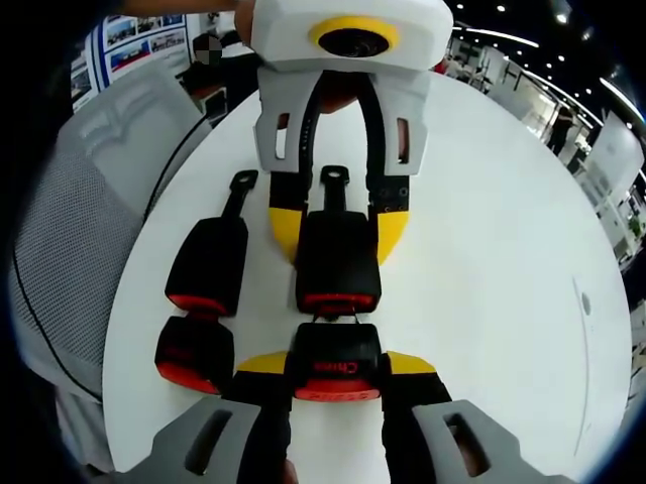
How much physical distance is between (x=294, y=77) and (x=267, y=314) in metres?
0.150

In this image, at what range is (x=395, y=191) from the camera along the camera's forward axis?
4.92 inches

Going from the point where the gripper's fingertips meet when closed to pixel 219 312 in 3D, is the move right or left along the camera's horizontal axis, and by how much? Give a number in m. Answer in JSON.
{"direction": "left", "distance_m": 0.077}

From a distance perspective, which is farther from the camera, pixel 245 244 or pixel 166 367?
pixel 245 244

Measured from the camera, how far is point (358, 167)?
0.233m

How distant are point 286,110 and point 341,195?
105 millimetres

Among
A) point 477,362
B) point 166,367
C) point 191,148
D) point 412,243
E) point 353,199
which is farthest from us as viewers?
point 191,148

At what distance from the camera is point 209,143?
26.8cm

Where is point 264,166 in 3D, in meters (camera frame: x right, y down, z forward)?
(-0.038, -0.050, 0.116)

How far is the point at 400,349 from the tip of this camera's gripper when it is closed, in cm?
4.6

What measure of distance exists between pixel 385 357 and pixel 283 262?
0.104 meters

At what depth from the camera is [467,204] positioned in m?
0.214

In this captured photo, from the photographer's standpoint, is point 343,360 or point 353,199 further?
point 353,199

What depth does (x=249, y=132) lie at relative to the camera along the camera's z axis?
280 mm

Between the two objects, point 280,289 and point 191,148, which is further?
point 191,148

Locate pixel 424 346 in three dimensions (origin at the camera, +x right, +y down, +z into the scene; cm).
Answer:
(6.8, 6.9, 13.4)

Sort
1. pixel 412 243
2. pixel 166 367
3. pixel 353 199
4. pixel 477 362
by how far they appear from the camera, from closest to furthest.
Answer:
pixel 166 367 → pixel 477 362 → pixel 412 243 → pixel 353 199

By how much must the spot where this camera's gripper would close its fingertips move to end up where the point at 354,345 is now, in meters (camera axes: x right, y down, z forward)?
(0.009, -0.011, -0.018)

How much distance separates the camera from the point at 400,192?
125 millimetres

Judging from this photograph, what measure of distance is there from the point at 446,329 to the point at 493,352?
0.055 metres

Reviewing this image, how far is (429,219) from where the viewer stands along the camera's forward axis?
0.196 metres

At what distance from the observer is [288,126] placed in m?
0.103

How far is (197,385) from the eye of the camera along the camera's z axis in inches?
3.61

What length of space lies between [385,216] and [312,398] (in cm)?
11.9

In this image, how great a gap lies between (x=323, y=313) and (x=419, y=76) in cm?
15.4

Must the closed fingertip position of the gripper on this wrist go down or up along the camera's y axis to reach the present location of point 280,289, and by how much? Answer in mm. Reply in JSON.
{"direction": "up", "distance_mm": 33}

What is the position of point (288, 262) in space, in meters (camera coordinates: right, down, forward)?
(-0.033, 0.009, 0.166)
